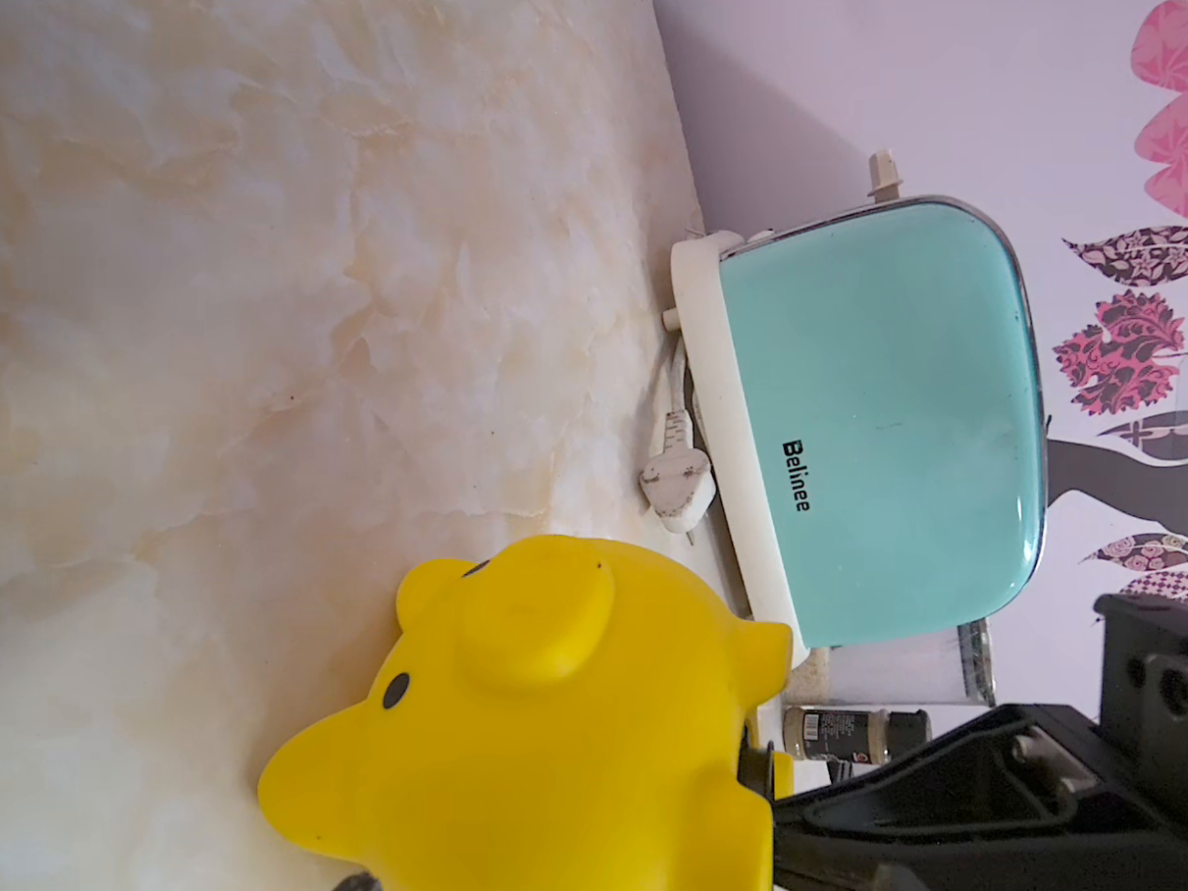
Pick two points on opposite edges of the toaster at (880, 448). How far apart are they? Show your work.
Physical size: about 25.4 cm
Edge pixels: (825, 220), (925, 633)
Size in pixels = sqrt((925 - 825)^2 + (633 - 220)^2) = 425 px
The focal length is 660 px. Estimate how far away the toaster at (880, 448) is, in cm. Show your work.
Distance from the camera = focal length * physical size / size in pixels = 660 * 25.4 / 425 = 39.4 cm
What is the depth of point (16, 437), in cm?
11.8
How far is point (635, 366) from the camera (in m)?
0.360
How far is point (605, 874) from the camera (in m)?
0.123
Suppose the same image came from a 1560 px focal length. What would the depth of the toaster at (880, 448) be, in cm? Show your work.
Distance from the camera = focal length * physical size / size in pixels = 1560 * 25.4 / 425 = 93.2 cm
